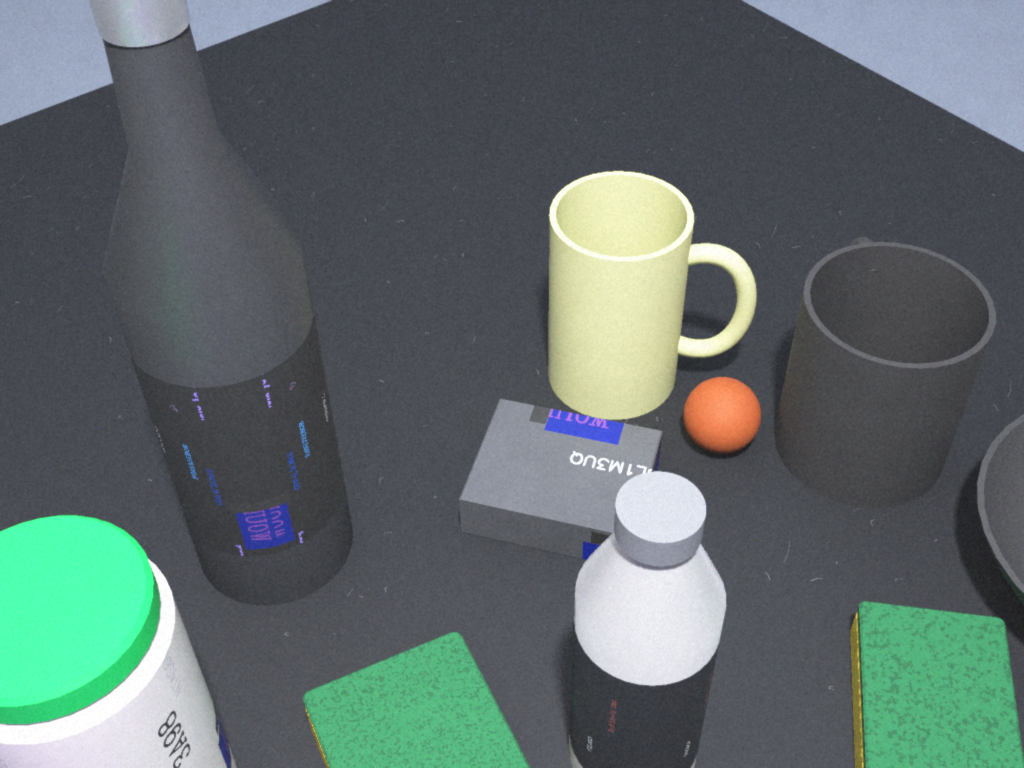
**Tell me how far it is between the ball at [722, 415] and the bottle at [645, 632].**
Around 21.6 cm.

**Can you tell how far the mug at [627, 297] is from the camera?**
Around 59.7 cm.

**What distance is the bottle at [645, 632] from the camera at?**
Around 42.0 cm.

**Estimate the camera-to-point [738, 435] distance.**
Around 61.9 cm.

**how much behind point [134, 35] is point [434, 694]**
Around 12.4 cm.

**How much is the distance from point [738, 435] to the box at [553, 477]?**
Around 9.8 cm.

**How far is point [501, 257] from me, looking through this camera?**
Around 75.6 cm.

